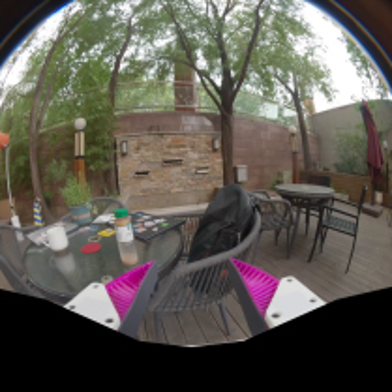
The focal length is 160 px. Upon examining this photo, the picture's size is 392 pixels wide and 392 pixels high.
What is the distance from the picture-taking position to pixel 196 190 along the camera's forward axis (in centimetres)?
408.8

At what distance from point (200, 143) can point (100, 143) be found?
2.335 meters

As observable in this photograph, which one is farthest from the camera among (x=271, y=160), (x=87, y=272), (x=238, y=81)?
(x=271, y=160)

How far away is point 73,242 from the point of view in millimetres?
565

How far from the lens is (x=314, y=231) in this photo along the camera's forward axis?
213.9cm

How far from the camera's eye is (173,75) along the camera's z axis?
343.6cm

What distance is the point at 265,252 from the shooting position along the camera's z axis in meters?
1.863

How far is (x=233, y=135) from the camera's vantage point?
412.6cm

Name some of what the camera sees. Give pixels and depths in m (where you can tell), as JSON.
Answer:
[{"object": "glass patio table", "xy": [66, 252]}, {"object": "grey metal patio chair", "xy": [203, 285], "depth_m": 0.551}, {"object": "pale cup", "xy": [57, 235], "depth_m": 0.460}, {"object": "closed red umbrella", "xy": [372, 135]}, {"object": "bottle", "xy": [124, 227], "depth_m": 0.427}, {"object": "wooden deck", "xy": [357, 267]}]

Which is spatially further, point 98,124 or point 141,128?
point 141,128

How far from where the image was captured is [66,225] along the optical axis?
0.724 m

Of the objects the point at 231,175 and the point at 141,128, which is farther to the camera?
the point at 231,175

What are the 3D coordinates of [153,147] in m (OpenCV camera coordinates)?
(-0.986, -1.126, 3.580)

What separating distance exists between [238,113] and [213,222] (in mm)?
4461

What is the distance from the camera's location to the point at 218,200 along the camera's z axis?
804mm

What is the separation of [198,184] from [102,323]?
4.018 meters

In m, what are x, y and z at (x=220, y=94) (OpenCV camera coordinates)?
(0.666, -2.693, 3.737)

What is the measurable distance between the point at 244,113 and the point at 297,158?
2.015m
